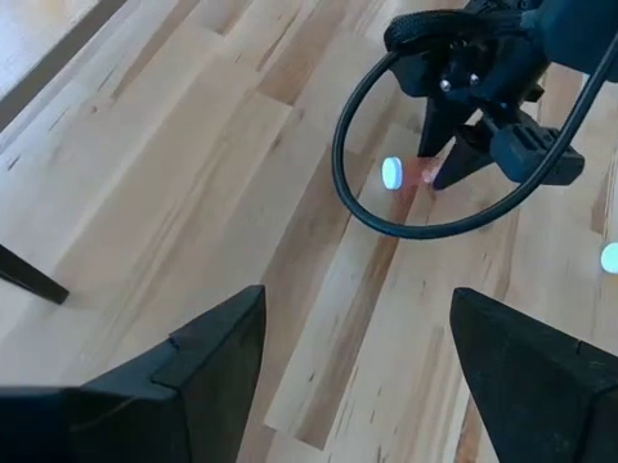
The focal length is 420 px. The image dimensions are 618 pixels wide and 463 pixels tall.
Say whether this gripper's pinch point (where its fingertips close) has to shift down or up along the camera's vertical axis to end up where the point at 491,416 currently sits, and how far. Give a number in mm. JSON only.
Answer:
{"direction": "down", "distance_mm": 18}

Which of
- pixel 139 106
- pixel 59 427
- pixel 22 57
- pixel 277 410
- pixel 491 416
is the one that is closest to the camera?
pixel 59 427

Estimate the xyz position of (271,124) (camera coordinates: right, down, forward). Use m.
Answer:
(-0.033, -0.095, 0.372)

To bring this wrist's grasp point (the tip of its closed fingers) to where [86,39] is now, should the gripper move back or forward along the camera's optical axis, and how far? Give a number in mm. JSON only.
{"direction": "forward", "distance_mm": 103}

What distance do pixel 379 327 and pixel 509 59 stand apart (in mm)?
202

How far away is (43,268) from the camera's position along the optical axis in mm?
302

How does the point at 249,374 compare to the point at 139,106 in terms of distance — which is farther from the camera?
the point at 139,106

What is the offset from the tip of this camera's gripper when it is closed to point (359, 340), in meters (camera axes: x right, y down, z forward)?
(0.023, 0.061, 0.200)

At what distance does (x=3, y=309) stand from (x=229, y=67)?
10.41 inches

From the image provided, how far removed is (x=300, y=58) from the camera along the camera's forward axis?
404 mm

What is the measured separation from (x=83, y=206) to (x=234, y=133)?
0.435 feet

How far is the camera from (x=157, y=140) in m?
0.352

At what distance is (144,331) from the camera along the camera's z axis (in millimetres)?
295

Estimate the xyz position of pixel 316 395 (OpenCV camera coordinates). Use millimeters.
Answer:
(5, 115, 291)

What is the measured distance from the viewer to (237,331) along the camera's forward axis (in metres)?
0.080

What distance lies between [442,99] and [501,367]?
253 mm

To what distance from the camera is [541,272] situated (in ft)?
1.141

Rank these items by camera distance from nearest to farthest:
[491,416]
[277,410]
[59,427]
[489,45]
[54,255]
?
1. [59,427]
2. [491,416]
3. [489,45]
4. [277,410]
5. [54,255]

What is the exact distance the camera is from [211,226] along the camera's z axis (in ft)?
1.081

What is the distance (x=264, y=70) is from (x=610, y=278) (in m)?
0.366

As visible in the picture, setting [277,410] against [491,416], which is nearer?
[491,416]

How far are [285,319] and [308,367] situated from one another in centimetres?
3.8

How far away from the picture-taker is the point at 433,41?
0.861 feet

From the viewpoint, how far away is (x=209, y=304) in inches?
12.08

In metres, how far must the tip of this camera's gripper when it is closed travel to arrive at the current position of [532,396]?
0.046

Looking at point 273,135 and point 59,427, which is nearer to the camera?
point 59,427

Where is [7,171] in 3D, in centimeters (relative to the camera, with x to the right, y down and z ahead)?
(-23.0, -4.6, 32.6)
